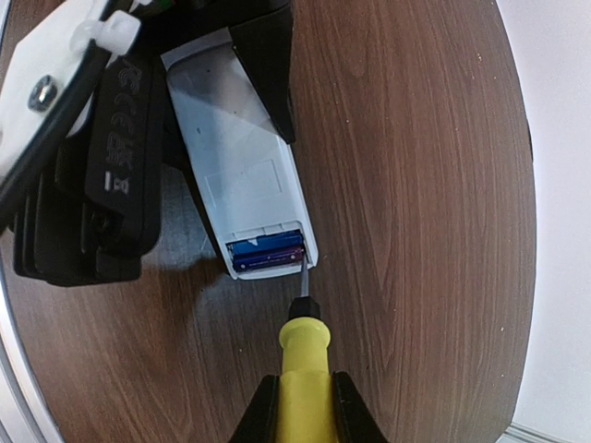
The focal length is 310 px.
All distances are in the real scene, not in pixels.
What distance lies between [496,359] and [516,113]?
40.9cm

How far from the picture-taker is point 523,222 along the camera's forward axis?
0.426 m

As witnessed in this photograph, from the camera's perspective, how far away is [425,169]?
0.932ft

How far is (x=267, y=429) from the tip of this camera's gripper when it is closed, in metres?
0.034

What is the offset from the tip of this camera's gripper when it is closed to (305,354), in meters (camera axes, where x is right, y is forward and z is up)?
(0.000, 0.002, 0.011)

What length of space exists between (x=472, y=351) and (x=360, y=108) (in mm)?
341

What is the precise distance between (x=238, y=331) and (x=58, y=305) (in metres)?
0.116

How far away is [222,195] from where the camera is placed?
16.2 centimetres

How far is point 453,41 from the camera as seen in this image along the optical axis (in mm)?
325

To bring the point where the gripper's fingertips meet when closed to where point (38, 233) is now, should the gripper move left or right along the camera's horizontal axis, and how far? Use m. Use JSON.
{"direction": "left", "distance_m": 0.047}

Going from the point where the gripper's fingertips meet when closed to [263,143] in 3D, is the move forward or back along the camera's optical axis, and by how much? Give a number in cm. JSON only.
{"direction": "forward", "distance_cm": 5.7}

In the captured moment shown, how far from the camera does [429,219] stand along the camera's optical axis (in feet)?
0.948

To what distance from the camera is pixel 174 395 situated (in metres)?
0.172

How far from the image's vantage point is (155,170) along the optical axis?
6.0 centimetres

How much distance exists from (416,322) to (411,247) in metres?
0.078

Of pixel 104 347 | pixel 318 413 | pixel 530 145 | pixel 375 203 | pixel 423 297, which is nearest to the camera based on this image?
pixel 318 413

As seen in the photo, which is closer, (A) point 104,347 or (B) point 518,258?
(A) point 104,347

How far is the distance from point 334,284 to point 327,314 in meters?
0.023

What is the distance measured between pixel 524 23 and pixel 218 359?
0.719 metres

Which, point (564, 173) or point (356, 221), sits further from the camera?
point (564, 173)

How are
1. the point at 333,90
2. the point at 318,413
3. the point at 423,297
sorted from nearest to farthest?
1. the point at 318,413
2. the point at 333,90
3. the point at 423,297

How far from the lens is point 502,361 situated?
41.7 centimetres

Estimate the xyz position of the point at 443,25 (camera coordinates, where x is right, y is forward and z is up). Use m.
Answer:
(0.182, 0.315, 0.246)

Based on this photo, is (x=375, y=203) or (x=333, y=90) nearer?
(x=333, y=90)

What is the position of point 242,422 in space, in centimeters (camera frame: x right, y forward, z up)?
(-1.4, 6.4, -4.9)

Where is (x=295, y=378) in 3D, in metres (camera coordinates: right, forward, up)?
(-0.001, 0.081, -0.045)

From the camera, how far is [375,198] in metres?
0.251
